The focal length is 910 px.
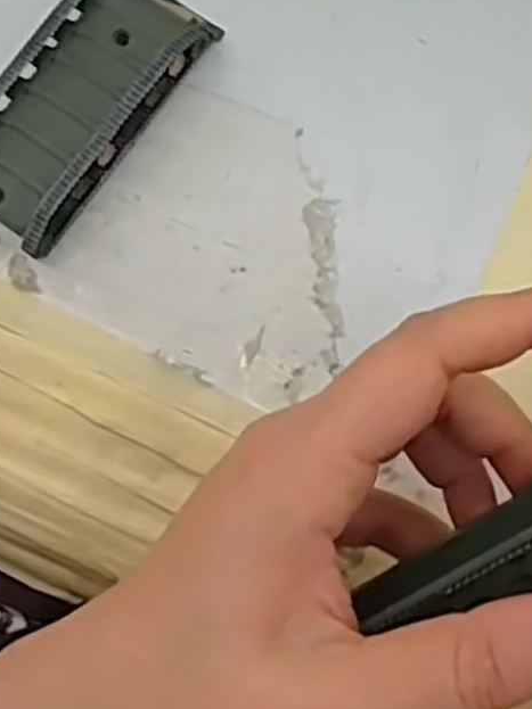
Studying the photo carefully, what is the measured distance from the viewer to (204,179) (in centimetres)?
30.1

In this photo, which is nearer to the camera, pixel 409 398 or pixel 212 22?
pixel 409 398

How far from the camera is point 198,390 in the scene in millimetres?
289

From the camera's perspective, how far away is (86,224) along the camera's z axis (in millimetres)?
302

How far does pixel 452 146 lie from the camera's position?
11.55 inches

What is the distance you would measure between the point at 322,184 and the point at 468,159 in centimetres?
4.9

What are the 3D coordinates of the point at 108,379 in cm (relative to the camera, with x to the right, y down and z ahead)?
(-4.8, 0.7, 28.8)

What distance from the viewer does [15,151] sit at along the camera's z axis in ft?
0.977

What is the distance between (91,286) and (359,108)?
0.107 meters

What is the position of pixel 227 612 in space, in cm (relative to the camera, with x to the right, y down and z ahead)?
(-0.7, 5.0, 18.2)

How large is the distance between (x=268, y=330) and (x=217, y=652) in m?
0.128

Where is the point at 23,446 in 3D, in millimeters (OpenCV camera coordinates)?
(-72, 27, 282)

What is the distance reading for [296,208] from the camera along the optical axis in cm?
29.5

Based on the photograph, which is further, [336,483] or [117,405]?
[117,405]

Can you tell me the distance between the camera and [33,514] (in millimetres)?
279

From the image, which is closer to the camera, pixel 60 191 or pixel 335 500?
pixel 335 500

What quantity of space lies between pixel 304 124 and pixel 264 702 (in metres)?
0.188

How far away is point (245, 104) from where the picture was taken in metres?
0.303

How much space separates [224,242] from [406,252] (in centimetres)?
5.9

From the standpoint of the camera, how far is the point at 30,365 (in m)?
0.288

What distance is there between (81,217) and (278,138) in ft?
0.230
